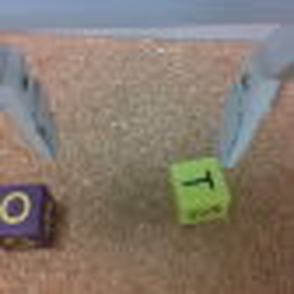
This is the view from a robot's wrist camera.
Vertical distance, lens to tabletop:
0.266 m
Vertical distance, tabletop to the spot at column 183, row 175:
0.033 m
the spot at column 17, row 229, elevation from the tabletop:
0.035 m
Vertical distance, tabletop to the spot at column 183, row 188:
0.033 m
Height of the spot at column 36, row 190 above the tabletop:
0.036 m
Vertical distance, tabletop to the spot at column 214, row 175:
0.034 m
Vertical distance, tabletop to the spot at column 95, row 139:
0.000 m
